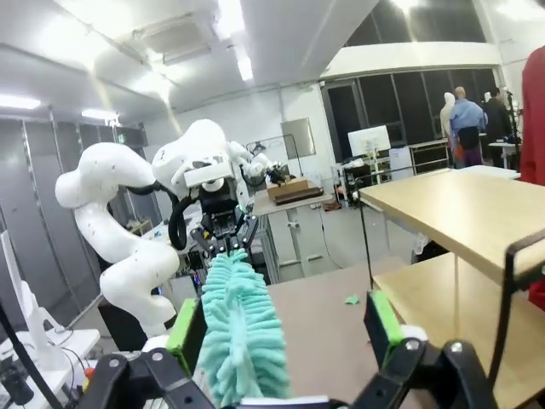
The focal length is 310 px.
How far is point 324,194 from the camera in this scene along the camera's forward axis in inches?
90.54

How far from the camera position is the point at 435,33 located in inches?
209.06

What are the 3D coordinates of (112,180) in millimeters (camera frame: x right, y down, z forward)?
(-426, -85, 734)

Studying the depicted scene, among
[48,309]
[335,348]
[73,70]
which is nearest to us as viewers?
[335,348]

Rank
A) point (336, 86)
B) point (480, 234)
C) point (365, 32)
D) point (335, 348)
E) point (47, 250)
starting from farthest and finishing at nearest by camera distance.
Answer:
point (336, 86) → point (365, 32) → point (47, 250) → point (335, 348) → point (480, 234)

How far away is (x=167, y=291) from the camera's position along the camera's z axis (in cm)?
237.7

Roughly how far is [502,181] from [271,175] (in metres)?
2.141

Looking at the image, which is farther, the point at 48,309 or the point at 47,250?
the point at 47,250

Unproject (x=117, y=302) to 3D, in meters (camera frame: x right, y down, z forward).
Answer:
(-0.397, 0.229, 0.690)

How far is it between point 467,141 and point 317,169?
310.4 cm

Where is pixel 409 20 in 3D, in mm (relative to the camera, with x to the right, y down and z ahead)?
(2975, -4208, 5312)

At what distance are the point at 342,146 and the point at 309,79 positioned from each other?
70.96 inches

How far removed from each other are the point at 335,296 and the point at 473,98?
7.932 m

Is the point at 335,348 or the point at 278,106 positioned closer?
the point at 335,348

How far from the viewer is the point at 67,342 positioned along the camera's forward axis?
2.870 feet

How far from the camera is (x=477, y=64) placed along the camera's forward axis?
5689 mm

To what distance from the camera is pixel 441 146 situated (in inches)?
261.22

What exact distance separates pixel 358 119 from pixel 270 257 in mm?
5575

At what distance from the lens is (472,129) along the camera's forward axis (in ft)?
13.672

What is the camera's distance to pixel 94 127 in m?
3.979

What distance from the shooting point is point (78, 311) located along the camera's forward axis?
3.088 m

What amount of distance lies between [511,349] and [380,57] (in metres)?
7.236

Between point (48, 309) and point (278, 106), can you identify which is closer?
point (48, 309)
